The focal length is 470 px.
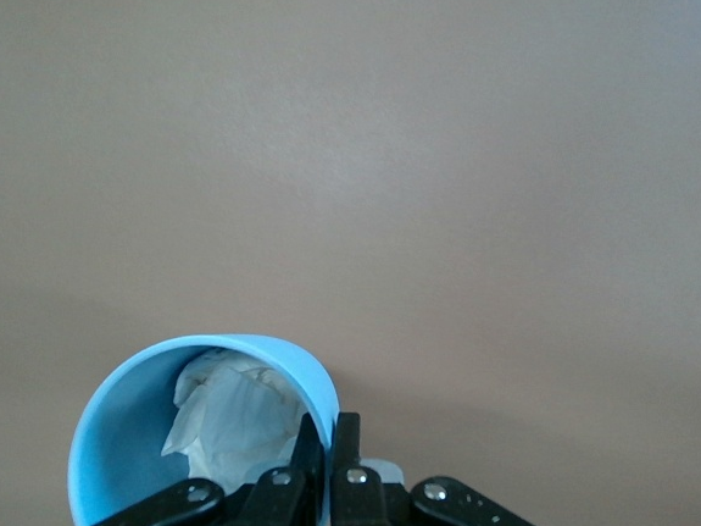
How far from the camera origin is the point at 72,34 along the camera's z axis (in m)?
0.327

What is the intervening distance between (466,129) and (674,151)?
165 millimetres

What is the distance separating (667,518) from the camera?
1.192 feet

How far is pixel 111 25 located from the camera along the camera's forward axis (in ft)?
1.078

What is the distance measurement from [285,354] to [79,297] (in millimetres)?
214

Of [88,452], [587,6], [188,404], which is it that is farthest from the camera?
[587,6]

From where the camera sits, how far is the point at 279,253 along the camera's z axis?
1.115 ft

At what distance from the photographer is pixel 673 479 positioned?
14.28 inches

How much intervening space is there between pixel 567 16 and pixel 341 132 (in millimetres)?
192

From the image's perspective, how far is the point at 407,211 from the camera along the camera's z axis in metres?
0.345

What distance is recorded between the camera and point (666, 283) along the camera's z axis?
14.09 inches

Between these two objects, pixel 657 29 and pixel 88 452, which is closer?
pixel 88 452

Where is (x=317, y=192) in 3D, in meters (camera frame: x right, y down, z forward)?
(-0.024, -0.051, 0.340)

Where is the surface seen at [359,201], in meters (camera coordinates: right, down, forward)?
(0.006, -0.044, 0.342)

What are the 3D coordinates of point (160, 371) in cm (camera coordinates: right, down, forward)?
(-6.6, 3.7, 16.4)

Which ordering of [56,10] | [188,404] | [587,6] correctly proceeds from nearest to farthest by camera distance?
1. [188,404]
2. [56,10]
3. [587,6]

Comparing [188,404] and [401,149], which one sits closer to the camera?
[188,404]

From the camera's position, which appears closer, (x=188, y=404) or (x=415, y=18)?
(x=188, y=404)

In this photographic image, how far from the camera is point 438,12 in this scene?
34.2 centimetres

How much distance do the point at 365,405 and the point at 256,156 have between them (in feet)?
0.644

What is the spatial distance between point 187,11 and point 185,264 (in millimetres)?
177

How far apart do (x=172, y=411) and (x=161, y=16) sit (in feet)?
0.925

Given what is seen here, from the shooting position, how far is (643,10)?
35.1cm
